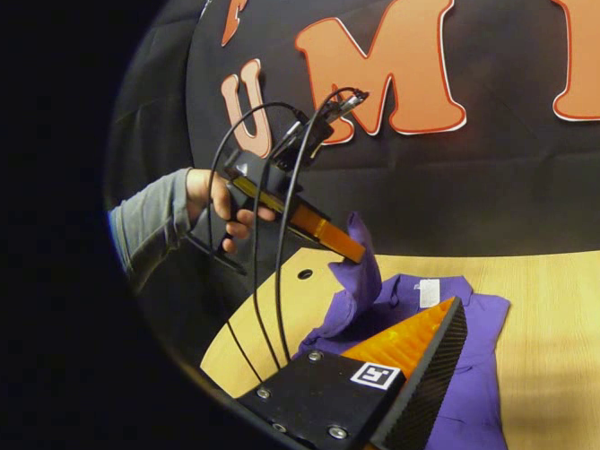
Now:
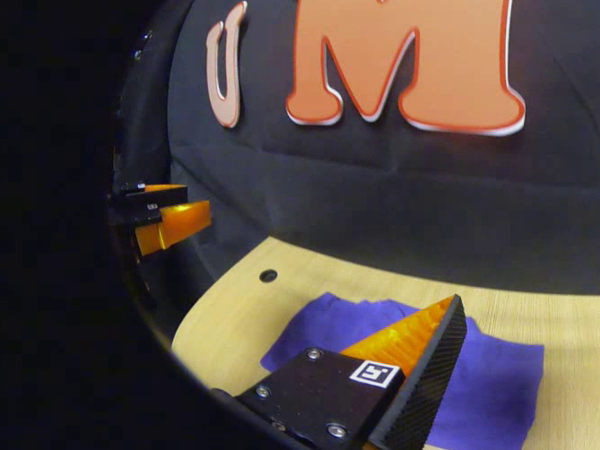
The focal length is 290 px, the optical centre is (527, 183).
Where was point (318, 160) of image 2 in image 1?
[339, 168]
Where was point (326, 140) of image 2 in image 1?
[343, 153]
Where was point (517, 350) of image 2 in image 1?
[501, 295]
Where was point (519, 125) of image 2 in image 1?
[464, 122]
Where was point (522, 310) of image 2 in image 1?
[506, 269]
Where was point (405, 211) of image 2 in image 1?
[405, 196]
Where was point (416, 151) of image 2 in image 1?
[405, 150]
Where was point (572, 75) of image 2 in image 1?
[489, 85]
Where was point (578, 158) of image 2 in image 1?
[508, 138]
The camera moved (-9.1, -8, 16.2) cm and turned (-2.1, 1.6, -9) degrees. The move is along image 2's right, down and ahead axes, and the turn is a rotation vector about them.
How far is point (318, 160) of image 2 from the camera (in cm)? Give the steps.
Match in image 1: (339, 168)
Lens distortion: too large to triangulate
Estimated depth ≈ 36.4 cm
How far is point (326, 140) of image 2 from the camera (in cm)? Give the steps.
Match in image 1: (343, 153)
Lens distortion: too large to triangulate
Estimated depth ≈ 34.0 cm
